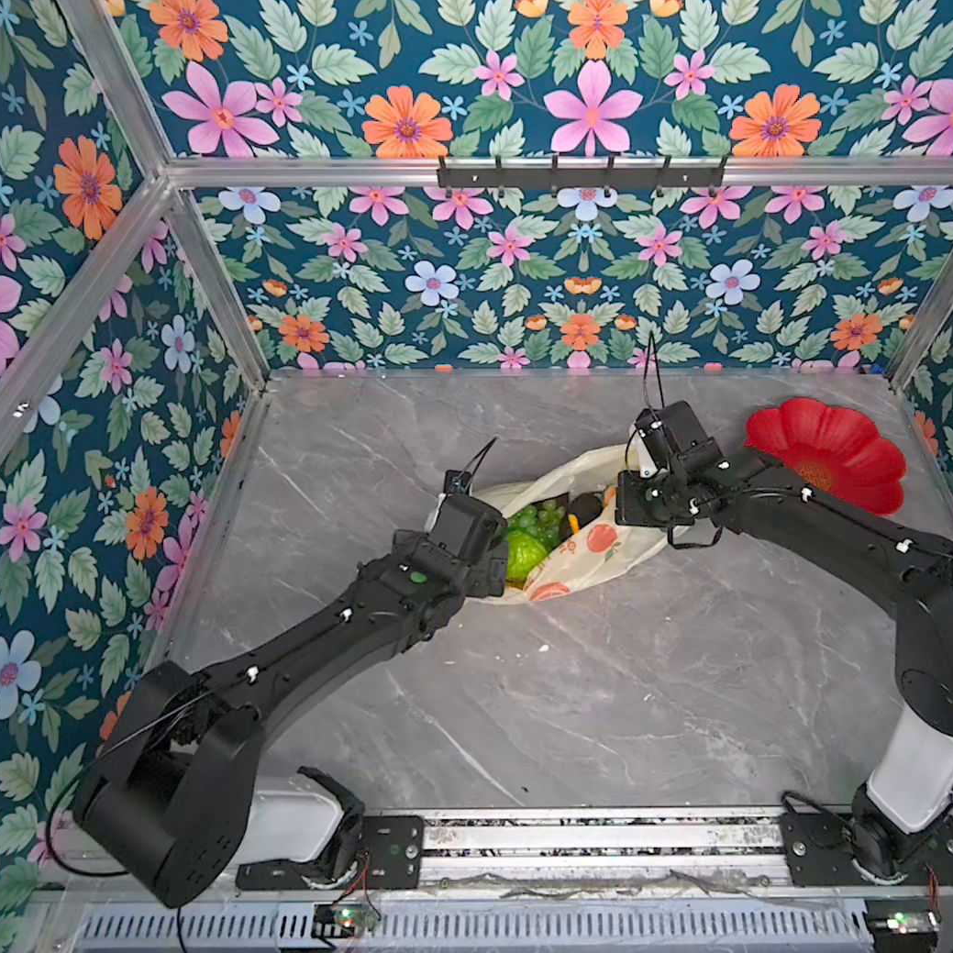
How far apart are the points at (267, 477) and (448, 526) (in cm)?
55.8
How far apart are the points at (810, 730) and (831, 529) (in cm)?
41.4
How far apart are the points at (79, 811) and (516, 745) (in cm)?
49.6
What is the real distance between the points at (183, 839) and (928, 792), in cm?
59.2
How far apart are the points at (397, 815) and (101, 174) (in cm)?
86.6
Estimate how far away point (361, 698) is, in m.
0.87
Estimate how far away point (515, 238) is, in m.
1.06
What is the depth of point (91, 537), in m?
0.85
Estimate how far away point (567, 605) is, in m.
0.94
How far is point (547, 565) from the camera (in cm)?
87.5
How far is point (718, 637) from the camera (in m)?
0.92
